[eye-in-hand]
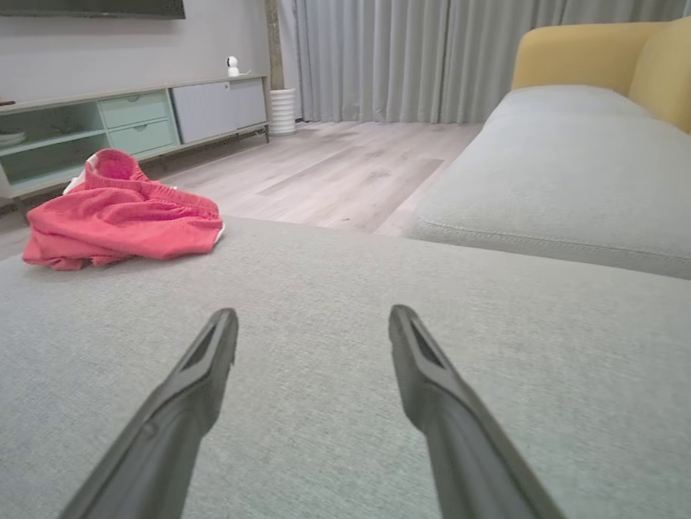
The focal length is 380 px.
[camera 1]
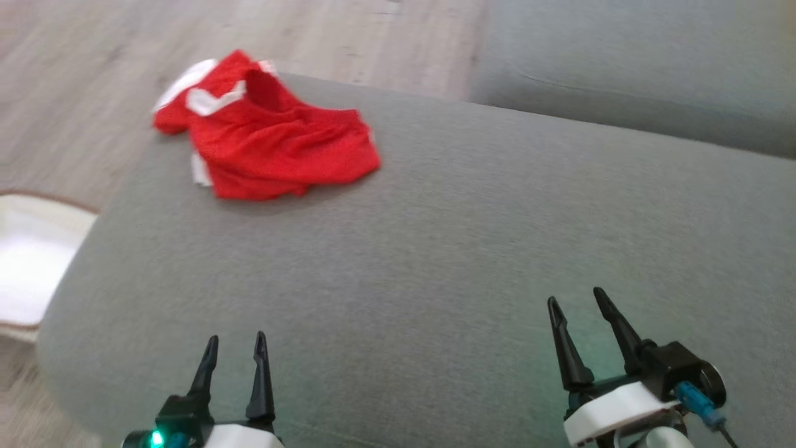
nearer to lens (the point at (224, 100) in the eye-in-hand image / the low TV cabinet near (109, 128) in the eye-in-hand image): the low TV cabinet near (109, 128) in the eye-in-hand image
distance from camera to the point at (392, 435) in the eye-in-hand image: 7.5 in
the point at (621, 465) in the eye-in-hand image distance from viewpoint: 6.9 in
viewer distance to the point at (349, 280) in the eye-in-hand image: 13.0 in
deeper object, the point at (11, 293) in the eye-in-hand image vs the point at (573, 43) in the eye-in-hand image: the point at (573, 43) in the eye-in-hand image
